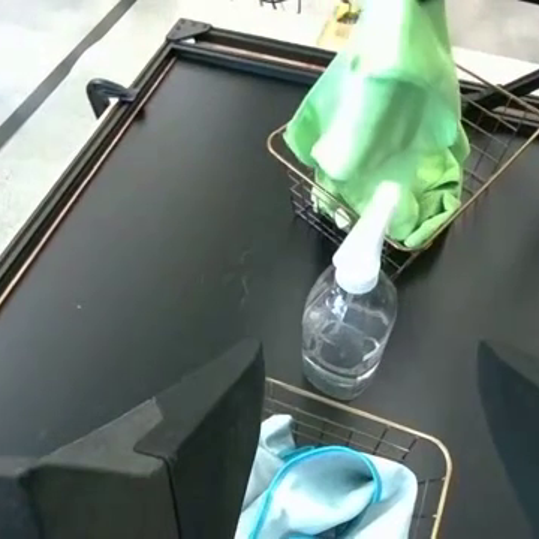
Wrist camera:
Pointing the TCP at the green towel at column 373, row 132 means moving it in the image up.
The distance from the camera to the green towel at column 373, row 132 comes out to 43.7 centimetres.
